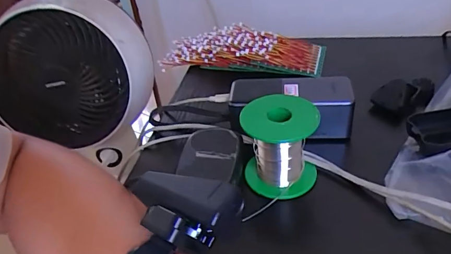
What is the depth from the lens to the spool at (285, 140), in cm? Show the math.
Opposite edges: (279, 93), (279, 199)
True size parallel to the image plane ≈ 9.7 cm
Apparent size = 199 − 93 = 106 px
Focal length ≈ 380 px
Depth = focal length × true size / apparent size = 380 × 9.7 / 106 = 34.8 cm
